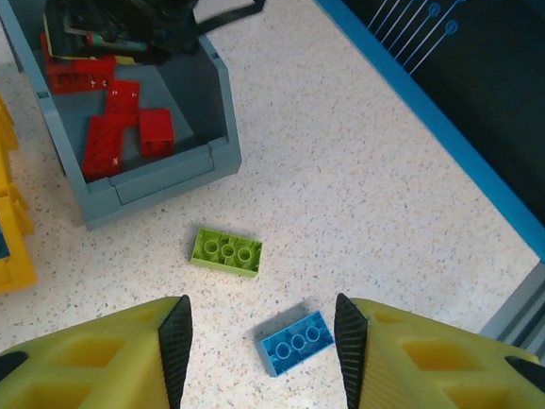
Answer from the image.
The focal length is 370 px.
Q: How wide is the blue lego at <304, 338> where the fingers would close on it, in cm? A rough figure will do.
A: Maybe 3 centimetres.
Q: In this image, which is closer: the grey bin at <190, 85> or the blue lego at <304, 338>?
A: The blue lego is closer to the camera.
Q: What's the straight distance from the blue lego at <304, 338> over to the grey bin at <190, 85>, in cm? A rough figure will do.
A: Straight line: 27 centimetres.
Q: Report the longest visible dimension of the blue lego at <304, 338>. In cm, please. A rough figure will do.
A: It's 6 centimetres long.
